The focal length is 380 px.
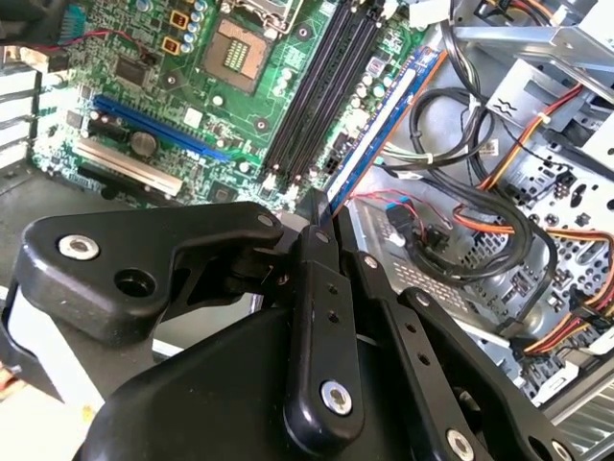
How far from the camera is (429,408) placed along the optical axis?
0.224 ft

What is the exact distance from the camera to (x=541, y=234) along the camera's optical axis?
257 millimetres

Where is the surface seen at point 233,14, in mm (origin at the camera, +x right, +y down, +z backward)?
(-51, -153, -268)

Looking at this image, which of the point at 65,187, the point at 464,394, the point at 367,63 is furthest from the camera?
the point at 65,187

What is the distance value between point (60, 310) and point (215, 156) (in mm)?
265

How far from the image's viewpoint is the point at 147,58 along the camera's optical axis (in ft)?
0.921

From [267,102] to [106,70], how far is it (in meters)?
0.124

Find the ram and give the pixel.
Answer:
[381,117]

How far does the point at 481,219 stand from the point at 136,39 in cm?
30.9

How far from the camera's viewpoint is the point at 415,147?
311 millimetres

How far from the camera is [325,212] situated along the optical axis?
14.5 centimetres

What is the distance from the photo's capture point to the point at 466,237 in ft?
1.180

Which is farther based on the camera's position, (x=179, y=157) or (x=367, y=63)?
(x=179, y=157)

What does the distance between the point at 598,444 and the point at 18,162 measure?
760 millimetres

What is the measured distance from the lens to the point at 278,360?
0.242 ft

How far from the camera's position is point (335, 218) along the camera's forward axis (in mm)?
148

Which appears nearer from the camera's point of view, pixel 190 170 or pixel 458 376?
pixel 458 376

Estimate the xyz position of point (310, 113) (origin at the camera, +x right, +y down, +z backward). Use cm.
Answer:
(0.3, -9.1, -29.7)
